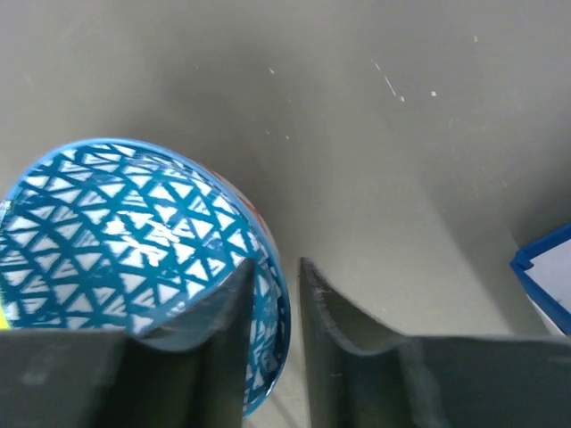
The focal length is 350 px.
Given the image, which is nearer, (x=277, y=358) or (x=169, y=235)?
(x=277, y=358)

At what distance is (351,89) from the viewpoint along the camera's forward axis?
0.14 m

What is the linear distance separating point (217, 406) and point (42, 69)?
17.5cm

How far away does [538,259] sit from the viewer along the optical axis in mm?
130

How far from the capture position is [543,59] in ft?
0.41

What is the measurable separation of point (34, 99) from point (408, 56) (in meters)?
0.17

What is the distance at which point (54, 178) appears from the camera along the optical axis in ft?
0.39

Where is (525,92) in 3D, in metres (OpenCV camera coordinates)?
(0.089, -0.046, 0.128)

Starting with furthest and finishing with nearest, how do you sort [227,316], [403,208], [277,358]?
[403,208], [277,358], [227,316]

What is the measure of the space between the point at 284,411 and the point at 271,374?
0.279 ft

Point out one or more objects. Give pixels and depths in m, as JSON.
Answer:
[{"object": "blue patterned bowl", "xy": [116, 222], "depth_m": 0.148}]

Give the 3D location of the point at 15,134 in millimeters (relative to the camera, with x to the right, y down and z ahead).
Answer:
(-136, -42, 174)

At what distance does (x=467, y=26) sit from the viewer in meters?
0.13

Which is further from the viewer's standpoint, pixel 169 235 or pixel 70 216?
pixel 169 235

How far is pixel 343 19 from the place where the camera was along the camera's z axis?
0.438 ft

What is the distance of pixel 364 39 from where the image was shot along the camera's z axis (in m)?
0.13

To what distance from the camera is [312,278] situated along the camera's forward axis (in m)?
0.12

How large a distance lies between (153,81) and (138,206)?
0.06 m
